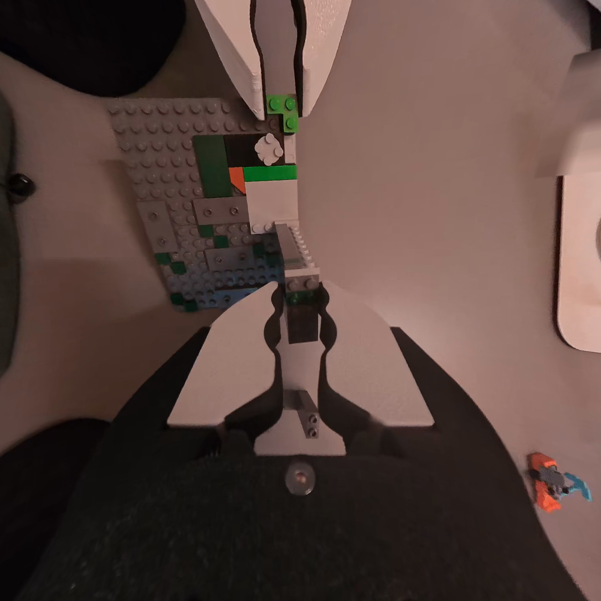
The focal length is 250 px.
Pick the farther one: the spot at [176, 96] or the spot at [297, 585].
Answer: spot at [176, 96]
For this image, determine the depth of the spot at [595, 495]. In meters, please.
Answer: 0.239
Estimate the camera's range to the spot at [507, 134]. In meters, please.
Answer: 0.250
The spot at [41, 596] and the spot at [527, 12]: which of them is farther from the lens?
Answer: spot at [527, 12]
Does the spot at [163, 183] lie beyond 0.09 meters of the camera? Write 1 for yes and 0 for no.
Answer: 1
